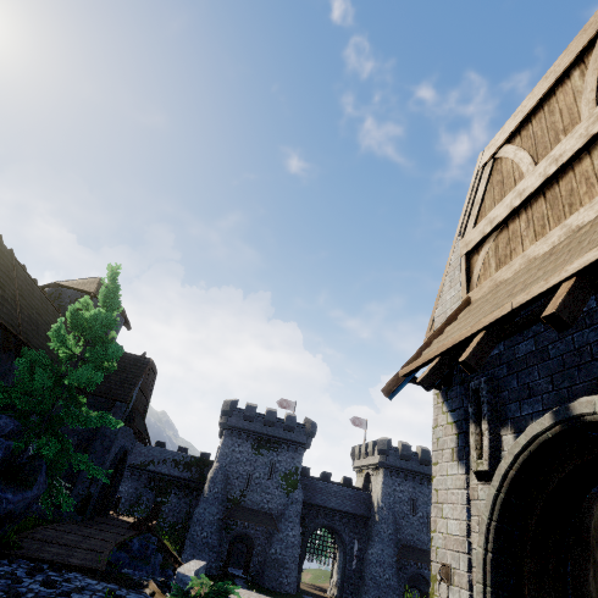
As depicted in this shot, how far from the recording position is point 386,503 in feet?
156

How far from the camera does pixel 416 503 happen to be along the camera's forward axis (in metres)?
48.2

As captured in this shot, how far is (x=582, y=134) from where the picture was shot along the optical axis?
4.95m

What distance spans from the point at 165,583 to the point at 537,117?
49.8ft

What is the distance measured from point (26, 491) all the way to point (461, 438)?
36.5ft

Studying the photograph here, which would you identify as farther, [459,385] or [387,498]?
[387,498]

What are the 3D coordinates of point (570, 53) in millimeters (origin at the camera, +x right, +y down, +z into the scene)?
(3905, -3553, 5592)

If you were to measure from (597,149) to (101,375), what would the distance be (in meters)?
14.1

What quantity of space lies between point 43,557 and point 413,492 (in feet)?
150

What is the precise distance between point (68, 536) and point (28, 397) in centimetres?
692

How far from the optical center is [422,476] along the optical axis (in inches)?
1939

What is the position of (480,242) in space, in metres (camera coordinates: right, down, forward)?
(3.12, -0.99, 6.81)

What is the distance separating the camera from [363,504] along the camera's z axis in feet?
162

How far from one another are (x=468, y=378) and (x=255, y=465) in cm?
4444

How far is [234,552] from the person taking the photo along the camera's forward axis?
48892 millimetres

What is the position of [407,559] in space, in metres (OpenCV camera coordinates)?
(11.72, 28.39, 44.42)

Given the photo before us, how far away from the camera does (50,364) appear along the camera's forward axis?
13.6 meters

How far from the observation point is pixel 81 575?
34.4ft

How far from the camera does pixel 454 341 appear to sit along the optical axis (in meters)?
5.17

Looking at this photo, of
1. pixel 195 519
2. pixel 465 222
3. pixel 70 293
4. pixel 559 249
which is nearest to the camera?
pixel 559 249

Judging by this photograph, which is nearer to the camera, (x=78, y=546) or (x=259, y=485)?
(x=78, y=546)

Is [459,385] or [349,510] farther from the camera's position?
[349,510]

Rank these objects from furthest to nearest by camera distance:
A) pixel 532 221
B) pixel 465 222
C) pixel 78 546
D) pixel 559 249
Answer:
pixel 78 546, pixel 465 222, pixel 532 221, pixel 559 249
